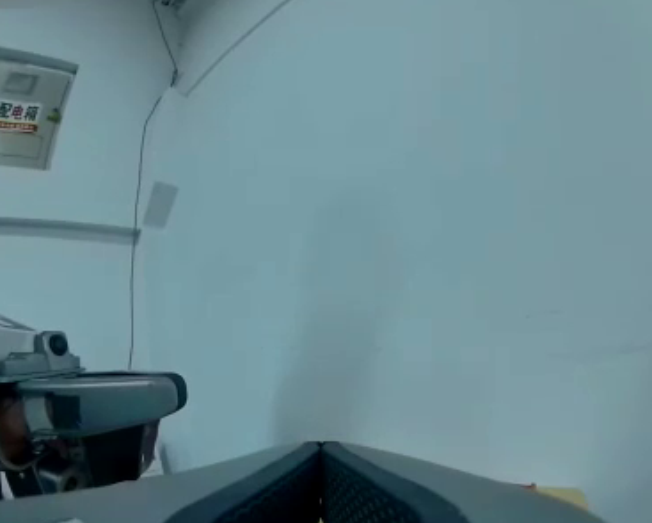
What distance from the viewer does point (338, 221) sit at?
23.35 inches

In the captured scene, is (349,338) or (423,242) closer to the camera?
(423,242)

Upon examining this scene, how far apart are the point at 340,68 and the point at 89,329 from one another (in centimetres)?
120.5

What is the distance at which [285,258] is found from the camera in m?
0.668

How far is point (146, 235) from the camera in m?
1.058

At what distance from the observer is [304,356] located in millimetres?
601

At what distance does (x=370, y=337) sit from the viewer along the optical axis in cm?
51.7

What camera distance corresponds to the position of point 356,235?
564mm

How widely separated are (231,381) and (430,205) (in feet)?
2.362

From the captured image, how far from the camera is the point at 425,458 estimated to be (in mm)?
410

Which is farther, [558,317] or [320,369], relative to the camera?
[320,369]

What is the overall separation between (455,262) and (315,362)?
14.45 inches

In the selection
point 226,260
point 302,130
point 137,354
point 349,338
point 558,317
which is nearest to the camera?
point 558,317

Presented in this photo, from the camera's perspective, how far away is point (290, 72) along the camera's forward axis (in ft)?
2.421

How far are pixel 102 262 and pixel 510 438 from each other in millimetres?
1378

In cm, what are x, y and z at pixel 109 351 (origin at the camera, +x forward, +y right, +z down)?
(84.1, -86.1, 32.0)

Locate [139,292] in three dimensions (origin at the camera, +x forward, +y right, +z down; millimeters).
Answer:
(994, -788, 106)

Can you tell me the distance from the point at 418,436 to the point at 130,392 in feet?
1.638

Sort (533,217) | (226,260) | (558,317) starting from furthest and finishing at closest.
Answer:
(226,260), (533,217), (558,317)

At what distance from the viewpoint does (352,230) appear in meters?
0.572

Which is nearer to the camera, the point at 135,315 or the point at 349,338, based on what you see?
the point at 349,338

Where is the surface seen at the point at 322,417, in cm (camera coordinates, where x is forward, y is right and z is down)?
(55.0, -0.8, 35.7)

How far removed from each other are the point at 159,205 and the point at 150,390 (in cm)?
114.4
